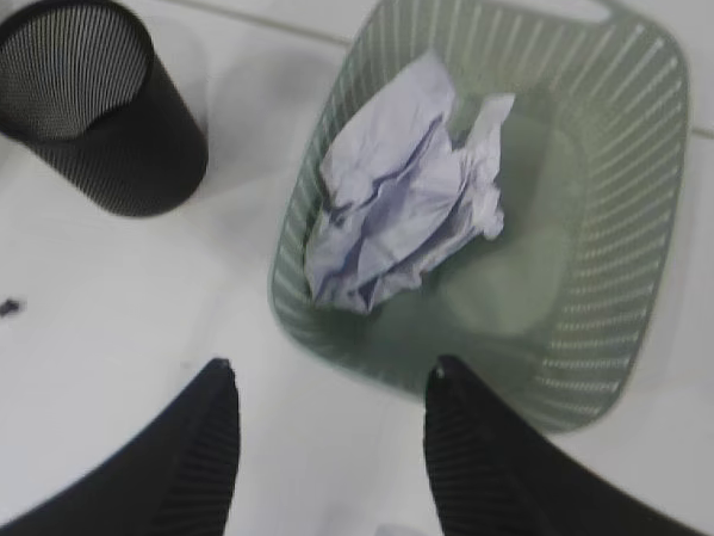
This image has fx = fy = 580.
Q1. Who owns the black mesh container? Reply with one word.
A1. Unknown

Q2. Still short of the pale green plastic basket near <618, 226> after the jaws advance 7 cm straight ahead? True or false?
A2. true

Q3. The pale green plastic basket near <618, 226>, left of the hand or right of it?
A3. right

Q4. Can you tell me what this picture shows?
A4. Two dark gripper fingers reach over a white surface toward a green ribbed basket holding a crumpled pale lavender item, with a black mesh container standing nearby.

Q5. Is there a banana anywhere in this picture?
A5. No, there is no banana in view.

